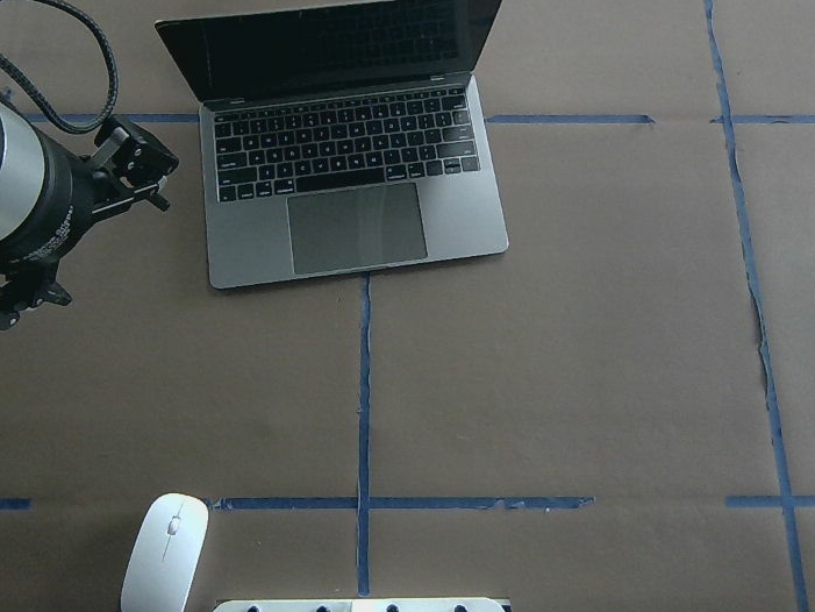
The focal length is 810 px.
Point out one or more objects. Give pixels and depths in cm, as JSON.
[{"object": "grey laptop", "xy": [273, 91], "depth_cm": 89.5}]
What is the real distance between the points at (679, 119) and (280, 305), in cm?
48.0
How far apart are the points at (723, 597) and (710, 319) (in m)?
0.26
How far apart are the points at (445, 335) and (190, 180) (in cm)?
31.7
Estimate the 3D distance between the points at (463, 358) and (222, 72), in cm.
40.4
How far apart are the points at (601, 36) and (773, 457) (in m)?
0.48
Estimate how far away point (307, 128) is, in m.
0.89
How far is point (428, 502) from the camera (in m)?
0.76
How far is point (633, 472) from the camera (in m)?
0.77
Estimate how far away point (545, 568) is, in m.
0.74
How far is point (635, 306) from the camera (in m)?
0.82
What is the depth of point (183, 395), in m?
0.79
